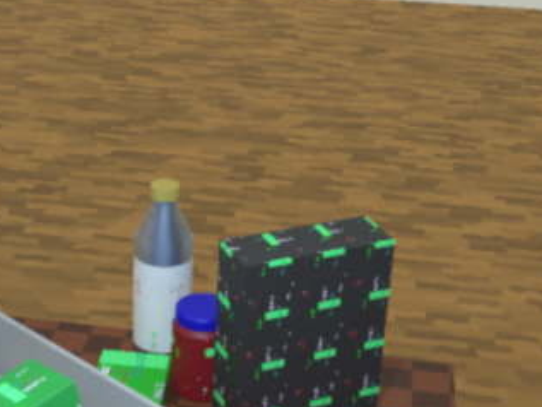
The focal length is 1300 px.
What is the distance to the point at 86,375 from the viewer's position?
125.1cm

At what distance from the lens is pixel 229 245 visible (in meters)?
1.238

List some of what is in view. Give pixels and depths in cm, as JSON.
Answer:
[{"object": "bottle", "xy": [159, 269], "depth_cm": 135.0}]

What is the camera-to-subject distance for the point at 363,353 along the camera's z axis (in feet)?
4.304

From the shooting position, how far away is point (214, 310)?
1.314 meters
